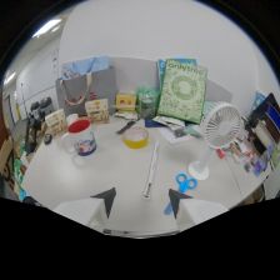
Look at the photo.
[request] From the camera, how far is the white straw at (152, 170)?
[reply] 281 millimeters
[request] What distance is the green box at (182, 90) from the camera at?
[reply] 424 millimeters
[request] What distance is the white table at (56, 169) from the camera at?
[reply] 268 millimeters
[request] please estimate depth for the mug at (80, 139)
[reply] 280 millimeters
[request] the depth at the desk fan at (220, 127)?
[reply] 181 millimeters
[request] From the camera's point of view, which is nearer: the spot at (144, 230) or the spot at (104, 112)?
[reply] The spot at (144, 230)
